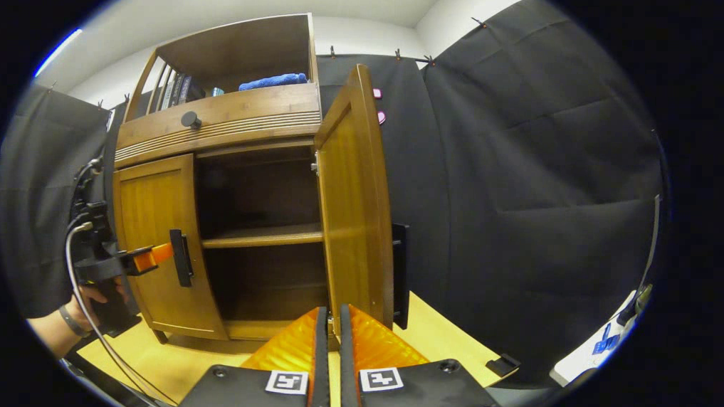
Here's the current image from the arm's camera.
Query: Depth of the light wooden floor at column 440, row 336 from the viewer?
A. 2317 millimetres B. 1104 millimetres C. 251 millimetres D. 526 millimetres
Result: D. 526 millimetres
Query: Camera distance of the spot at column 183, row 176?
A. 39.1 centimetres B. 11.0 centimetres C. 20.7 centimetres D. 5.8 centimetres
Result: A. 39.1 centimetres
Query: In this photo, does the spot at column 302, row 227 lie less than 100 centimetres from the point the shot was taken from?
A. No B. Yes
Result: B. Yes
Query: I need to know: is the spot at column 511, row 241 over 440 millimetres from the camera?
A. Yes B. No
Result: A. Yes
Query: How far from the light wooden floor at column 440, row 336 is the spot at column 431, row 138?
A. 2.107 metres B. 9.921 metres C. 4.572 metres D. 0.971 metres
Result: D. 0.971 metres
